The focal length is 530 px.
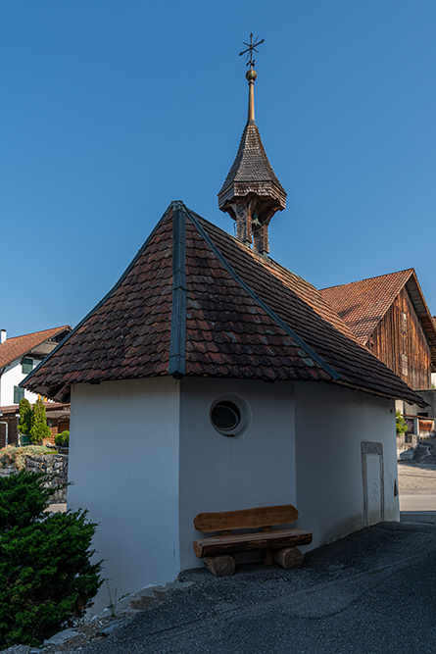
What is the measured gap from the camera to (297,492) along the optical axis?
278 inches

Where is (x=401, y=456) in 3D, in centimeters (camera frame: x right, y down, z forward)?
(790, 558, 2286)

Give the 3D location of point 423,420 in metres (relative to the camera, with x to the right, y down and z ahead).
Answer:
(10.10, 4.57, 26.02)

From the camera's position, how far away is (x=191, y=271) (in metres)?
7.67

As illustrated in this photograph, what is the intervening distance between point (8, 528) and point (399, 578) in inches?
168

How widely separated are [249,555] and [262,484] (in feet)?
2.81

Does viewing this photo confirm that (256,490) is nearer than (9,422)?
Yes

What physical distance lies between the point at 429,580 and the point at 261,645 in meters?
2.61

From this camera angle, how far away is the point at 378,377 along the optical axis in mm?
9547

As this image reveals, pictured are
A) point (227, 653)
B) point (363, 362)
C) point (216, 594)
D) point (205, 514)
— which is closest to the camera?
point (227, 653)

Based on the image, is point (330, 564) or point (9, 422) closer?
point (330, 564)

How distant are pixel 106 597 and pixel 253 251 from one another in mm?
7121

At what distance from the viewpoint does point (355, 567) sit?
259 inches

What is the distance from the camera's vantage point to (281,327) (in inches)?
291

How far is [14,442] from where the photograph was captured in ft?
98.7

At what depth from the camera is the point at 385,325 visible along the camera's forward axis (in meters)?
24.1

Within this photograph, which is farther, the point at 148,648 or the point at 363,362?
the point at 363,362

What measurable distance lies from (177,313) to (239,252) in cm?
344

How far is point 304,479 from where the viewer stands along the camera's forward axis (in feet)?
23.7

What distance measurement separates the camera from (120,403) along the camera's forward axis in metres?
7.21

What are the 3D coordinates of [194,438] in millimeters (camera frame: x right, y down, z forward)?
(-287, 1362, 6465)

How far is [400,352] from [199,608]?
22500 millimetres

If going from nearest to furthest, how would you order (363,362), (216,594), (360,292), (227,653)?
(227,653)
(216,594)
(363,362)
(360,292)
